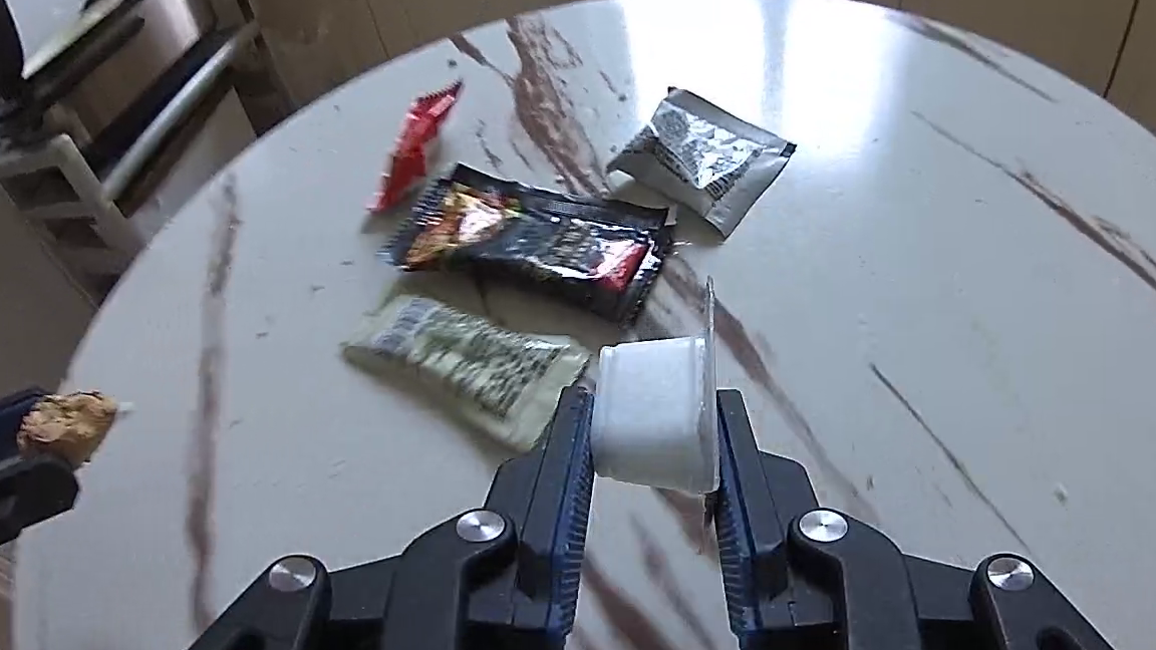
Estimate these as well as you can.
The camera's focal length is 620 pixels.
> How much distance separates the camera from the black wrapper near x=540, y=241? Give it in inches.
Roughly 8.0 inches from the viewpoint.
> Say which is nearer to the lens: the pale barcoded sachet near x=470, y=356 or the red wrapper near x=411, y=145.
The pale barcoded sachet is in front.
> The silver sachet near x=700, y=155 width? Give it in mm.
It measures about 48 millimeters.
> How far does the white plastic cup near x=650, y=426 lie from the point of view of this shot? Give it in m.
That's 0.100 meters.
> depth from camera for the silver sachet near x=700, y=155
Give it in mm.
Its depth is about 219 millimeters.
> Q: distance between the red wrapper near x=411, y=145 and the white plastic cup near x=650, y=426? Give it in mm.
Roughly 179 millimeters.
